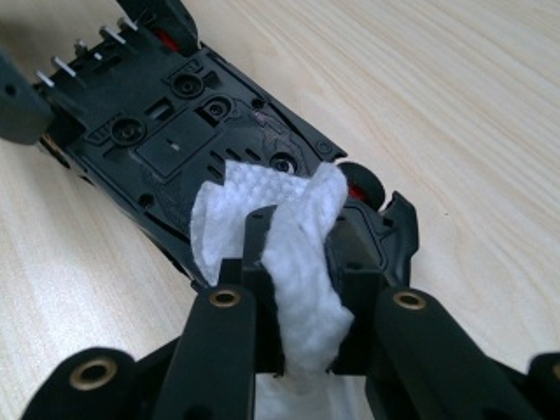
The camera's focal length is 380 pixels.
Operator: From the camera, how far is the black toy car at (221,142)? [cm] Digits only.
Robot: 12.7
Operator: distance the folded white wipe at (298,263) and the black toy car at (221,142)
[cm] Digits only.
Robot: 6.6
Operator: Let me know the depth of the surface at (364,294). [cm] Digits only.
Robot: 7.4
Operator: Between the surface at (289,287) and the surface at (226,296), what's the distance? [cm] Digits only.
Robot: 1.2
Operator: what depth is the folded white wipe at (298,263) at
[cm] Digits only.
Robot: 7.4
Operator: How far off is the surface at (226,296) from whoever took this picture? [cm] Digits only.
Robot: 7.0
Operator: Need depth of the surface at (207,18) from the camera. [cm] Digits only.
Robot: 22.2
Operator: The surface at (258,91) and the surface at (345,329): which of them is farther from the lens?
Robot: surface at (258,91)
